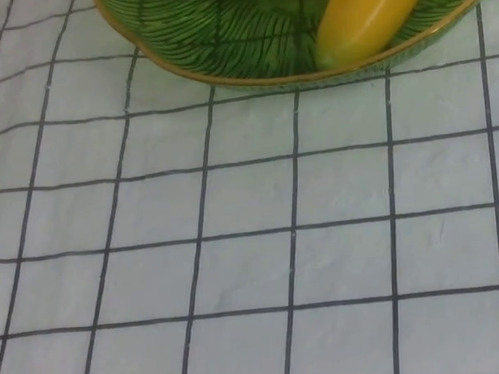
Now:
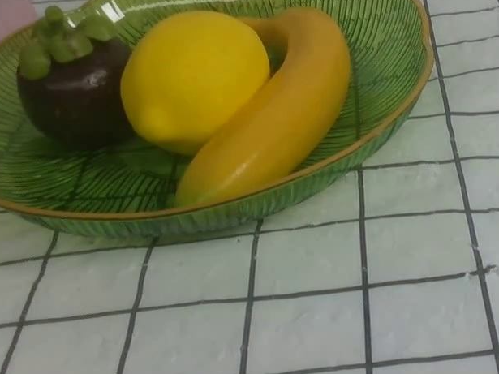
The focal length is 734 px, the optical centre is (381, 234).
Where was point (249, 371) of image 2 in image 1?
[397, 210]
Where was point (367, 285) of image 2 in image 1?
[492, 127]
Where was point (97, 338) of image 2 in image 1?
[270, 181]
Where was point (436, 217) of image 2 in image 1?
out of view
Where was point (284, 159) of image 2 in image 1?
[407, 2]
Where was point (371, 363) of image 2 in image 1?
[498, 202]
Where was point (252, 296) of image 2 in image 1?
[391, 140]
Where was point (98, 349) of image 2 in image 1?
[273, 191]
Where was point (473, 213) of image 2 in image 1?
out of view
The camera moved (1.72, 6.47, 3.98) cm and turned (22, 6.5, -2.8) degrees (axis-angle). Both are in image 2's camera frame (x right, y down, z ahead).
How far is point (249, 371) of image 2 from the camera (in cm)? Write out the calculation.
In image 1: (397, 210)
Lens distortion: small
Without the rotation = (397, 210) rotated by (-22, -6.5, 2.8) degrees = (305, 502)
Parallax in y = 502 − 371 = 131 px
Pixels from centre = 502 − 234 = 268 px
Depth = (focal length × move down − pixels from centre × move ahead) ÷ parallax = (734 × 6.47 − 268 × 3.98) ÷ 131 = (4748.98 − 1066.64) ÷ 131 = 3682.34 ÷ 131 = 28.1 cm
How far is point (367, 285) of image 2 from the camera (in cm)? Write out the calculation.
In image 1: (492, 127)
Lens distortion: small
Without the rotation = (492, 127) rotated by (-22, -6.5, 2.8) degrees = (406, 416)
Parallax in y = 416 − 285 = 131 px
Pixels from centre = 416 − 234 = 182 px
Depth = (focal length × move down − pixels from centre × move ahead) ÷ parallax = (734 × 6.47 − 182 × 3.98) ÷ 131 = (4748.98 − 724.36) ÷ 131 = 4024.62 ÷ 131 = 30.7 cm
